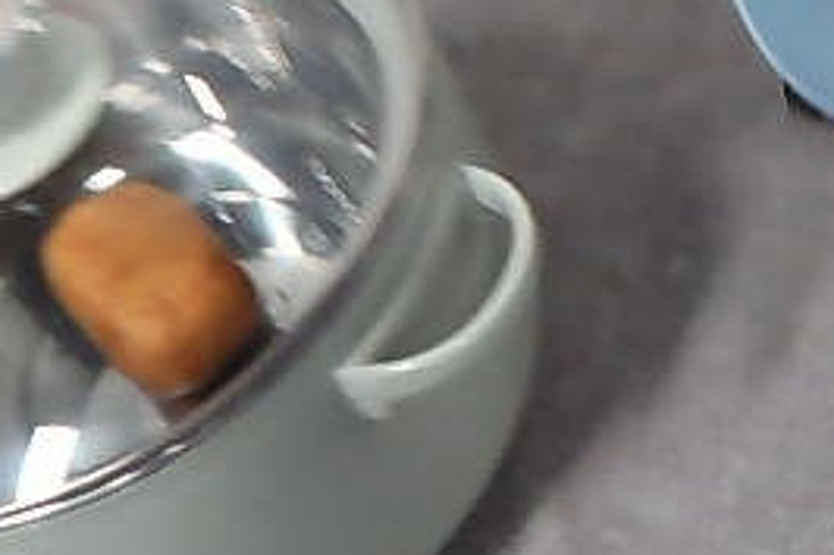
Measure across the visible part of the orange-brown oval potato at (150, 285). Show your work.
True size: about 5.2 cm
Edge pixels: (90, 338), (211, 234)
Size in the image = sqrt((211 - 90)^2 + (338 - 234)^2) = 160 px
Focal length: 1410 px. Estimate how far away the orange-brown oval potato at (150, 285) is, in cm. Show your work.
Depth = focal length * true size / size in the image = 1410 * 5.2 / 160 = 45.8 cm
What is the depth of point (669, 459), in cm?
46.1
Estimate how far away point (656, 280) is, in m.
0.499
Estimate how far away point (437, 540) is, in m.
0.437
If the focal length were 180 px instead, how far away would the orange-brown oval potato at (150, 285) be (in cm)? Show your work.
Depth = focal length * true size / size in the image = 180 * 5.2 / 160 = 5.8 cm
